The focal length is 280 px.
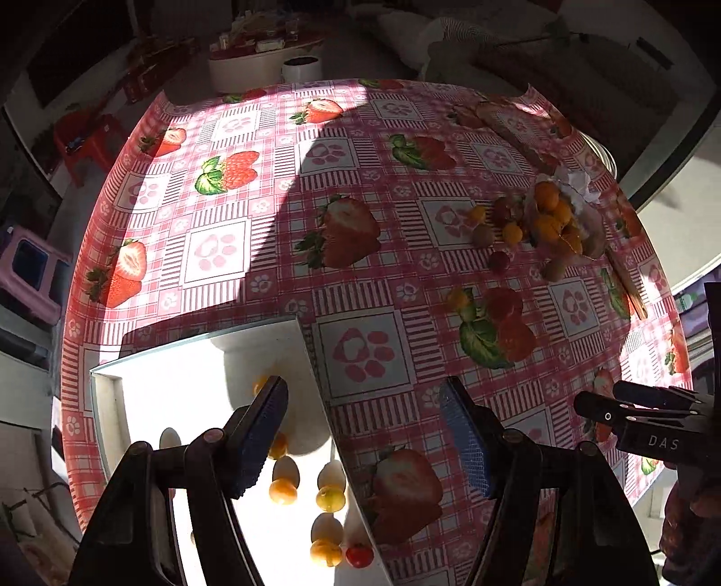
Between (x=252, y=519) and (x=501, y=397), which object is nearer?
(x=252, y=519)

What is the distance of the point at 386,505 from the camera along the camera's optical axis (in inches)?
6.95

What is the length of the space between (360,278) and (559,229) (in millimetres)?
240

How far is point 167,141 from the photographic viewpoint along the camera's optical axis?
30.2 cm

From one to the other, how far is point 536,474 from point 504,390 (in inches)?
7.21

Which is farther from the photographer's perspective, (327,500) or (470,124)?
(470,124)

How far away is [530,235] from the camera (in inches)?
10.98

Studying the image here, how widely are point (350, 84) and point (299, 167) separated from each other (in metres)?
0.262

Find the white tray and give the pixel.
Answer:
(311,385)

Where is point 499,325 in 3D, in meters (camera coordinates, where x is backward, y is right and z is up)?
(-0.239, 0.128, -0.017)

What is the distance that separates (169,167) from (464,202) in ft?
1.311

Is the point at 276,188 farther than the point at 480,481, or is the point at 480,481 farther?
the point at 276,188

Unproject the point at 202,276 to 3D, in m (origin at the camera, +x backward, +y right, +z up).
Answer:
(-0.233, -0.153, 0.030)

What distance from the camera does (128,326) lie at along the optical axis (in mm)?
205

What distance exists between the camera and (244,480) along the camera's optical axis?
0.214ft

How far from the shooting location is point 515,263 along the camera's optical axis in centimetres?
26.8

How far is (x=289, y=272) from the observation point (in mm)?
242

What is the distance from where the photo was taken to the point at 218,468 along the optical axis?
64mm
